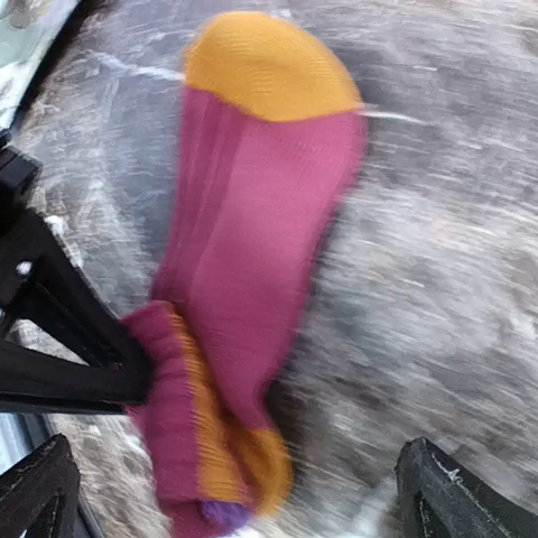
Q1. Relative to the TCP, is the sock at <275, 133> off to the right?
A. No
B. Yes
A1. B

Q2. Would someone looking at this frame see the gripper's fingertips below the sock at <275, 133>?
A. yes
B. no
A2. A

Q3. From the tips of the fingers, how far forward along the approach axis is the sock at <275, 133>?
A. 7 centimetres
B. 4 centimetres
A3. A

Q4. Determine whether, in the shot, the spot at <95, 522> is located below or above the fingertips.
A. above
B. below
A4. B

